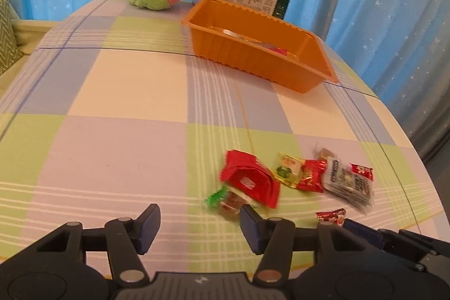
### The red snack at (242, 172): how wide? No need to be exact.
0.03 m

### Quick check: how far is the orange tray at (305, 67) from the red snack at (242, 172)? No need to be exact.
0.22 m

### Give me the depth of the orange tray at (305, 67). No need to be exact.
0.32 m

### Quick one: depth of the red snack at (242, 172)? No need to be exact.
0.22 m

